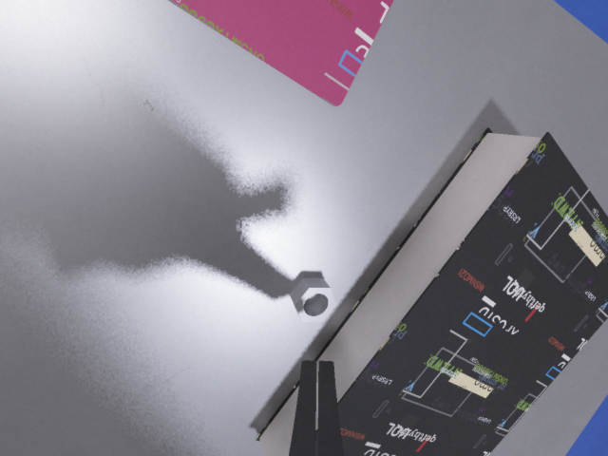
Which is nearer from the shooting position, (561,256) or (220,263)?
(220,263)

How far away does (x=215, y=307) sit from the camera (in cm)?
15.0

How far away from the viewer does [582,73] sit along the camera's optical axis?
0.17 meters

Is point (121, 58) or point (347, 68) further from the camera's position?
point (347, 68)

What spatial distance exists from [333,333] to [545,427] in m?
0.28

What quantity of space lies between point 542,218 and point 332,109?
0.11m

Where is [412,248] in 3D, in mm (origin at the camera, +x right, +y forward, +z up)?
(57, 166, -11)

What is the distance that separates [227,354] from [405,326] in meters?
0.09

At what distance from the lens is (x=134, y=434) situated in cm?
16.1

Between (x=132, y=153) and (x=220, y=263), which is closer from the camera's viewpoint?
(x=132, y=153)

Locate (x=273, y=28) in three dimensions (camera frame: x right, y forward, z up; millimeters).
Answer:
(-11, 117, 74)

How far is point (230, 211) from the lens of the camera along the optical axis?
137 mm

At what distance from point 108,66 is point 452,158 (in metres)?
0.15

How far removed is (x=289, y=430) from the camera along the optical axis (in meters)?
0.17

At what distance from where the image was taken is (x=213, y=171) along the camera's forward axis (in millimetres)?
129

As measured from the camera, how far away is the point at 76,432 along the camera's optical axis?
0.15m

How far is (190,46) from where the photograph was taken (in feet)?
0.37
